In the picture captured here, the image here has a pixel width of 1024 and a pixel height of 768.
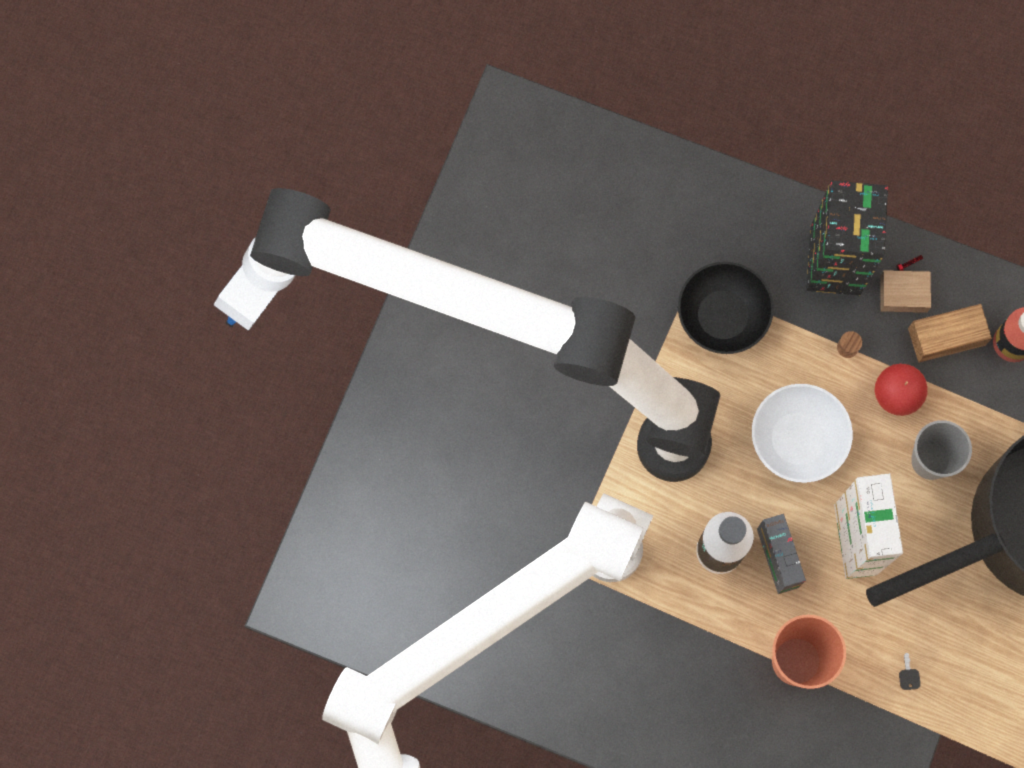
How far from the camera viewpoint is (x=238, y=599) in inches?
128.75

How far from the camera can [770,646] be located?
8.128ft

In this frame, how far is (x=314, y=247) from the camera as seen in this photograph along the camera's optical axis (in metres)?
2.190

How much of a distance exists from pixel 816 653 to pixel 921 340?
395 mm

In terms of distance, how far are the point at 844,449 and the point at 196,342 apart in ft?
4.113

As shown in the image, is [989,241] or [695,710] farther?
[989,241]

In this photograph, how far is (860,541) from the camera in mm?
2368

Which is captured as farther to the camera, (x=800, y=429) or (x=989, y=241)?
(x=989, y=241)

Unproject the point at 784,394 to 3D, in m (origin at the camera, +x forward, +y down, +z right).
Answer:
(2.521, 0.013, 0.326)

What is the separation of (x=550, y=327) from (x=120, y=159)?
1494 millimetres

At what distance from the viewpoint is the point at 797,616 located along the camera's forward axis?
93.47 inches

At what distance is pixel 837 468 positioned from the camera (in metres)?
2.488

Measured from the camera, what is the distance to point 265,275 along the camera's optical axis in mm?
2274

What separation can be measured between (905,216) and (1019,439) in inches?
41.28

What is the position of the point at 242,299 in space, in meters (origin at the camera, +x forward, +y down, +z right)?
(2.300, -0.092, -0.295)

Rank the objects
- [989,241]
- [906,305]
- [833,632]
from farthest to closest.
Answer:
[989,241]
[906,305]
[833,632]

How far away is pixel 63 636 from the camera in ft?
10.689
